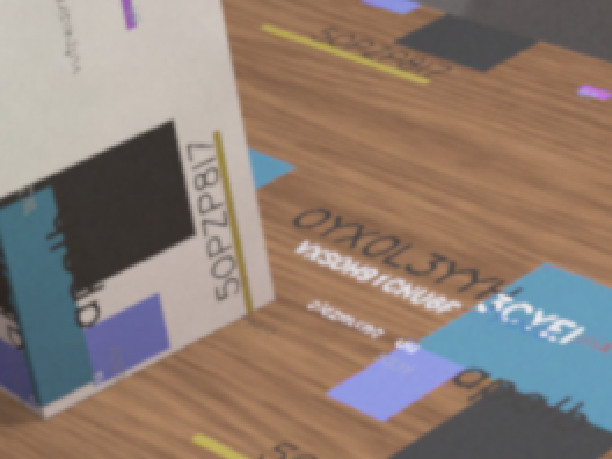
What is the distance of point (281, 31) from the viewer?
3.603 ft

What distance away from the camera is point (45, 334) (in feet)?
2.742

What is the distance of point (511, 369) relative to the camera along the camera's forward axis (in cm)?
83.0

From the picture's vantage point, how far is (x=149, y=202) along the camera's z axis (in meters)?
0.846
